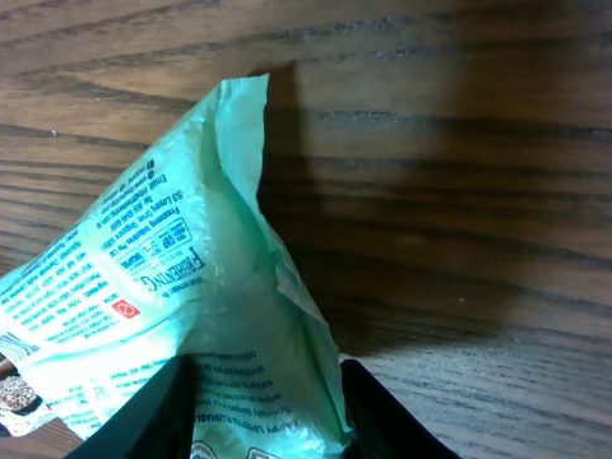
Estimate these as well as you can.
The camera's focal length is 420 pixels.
So how far away from us is pixel x=162, y=395 in this picture? Use centimeters.
Depth: 7.0 cm.
Distance between pixel x=501, y=235 and pixel x=376, y=47 please
Use centimeters.
Approximately 4.2 cm.
I want to know how far pixel x=573, y=165 is from the camera. Use centimeters.
It's roughly 7.3 cm from the lens.
From the camera, how far is pixel x=358, y=306? Use centimeters.
9.8 cm, roughly.
what depth is pixel x=376, y=47 at
Use centimeters.
Approximately 7.4 cm.
